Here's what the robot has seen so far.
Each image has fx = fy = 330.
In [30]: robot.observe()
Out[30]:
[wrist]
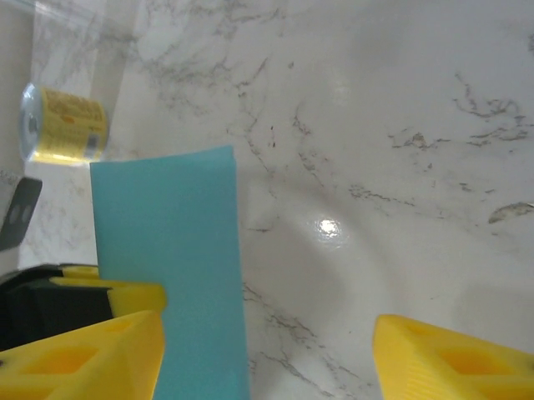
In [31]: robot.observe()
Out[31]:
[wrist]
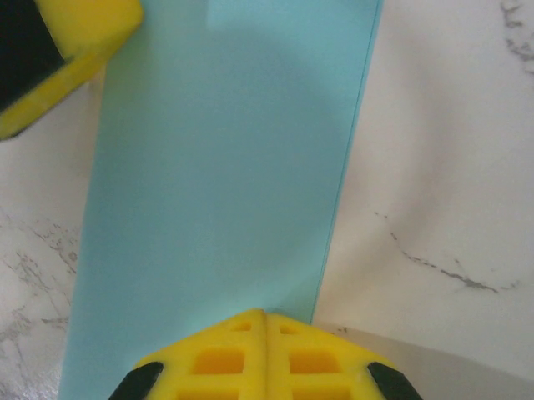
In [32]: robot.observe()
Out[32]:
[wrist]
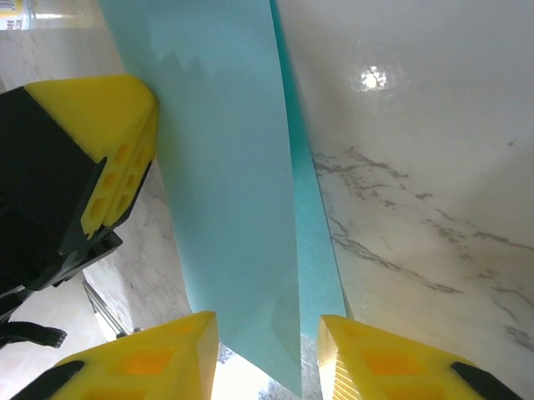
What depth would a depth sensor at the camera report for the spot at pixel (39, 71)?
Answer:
28.4 cm
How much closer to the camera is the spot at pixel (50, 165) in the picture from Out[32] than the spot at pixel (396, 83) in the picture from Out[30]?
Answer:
3.4 cm
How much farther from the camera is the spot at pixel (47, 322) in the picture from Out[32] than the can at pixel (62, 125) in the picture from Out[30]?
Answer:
32.1 cm
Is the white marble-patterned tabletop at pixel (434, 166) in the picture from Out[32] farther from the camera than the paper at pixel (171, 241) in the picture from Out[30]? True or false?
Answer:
false
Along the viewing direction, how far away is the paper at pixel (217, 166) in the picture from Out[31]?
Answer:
7.9 cm
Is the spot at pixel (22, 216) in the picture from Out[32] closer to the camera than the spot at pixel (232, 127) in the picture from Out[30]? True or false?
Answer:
true
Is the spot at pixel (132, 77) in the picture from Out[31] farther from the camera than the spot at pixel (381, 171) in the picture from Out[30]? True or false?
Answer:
false
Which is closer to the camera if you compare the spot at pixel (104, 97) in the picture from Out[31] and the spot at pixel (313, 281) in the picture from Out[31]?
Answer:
the spot at pixel (313, 281) in the picture from Out[31]
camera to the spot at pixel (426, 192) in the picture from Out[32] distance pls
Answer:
6.7 cm
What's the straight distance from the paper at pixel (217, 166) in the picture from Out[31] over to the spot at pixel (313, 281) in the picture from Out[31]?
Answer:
3.5 cm
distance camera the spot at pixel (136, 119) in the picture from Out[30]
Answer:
30.1 cm
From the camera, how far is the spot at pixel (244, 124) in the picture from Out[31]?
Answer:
7.5 cm
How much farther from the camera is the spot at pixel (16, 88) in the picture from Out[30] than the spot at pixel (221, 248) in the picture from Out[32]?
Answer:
47.8 cm
